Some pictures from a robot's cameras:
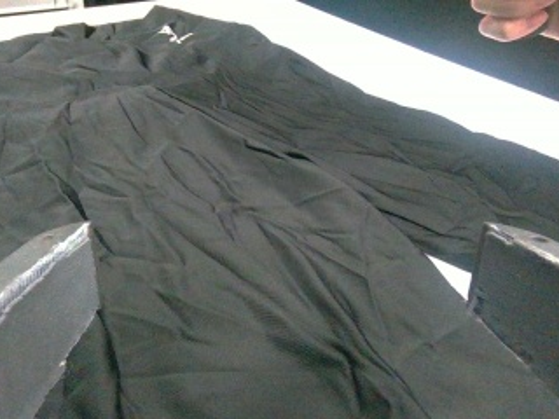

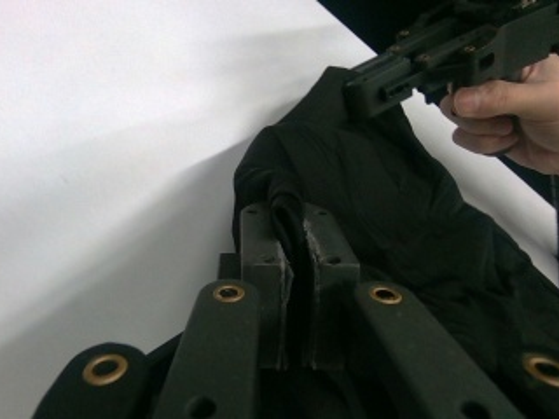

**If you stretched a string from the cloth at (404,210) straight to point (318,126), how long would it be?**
7.3 cm

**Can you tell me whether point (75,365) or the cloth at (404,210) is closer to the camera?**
Point (75,365)

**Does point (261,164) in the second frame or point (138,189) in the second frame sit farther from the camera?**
Point (261,164) in the second frame

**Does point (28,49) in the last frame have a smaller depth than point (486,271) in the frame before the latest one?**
No

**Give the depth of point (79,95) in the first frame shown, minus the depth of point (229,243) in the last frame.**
10.1 cm

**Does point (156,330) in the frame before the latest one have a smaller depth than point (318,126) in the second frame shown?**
Yes

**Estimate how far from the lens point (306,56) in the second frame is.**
32.6 cm

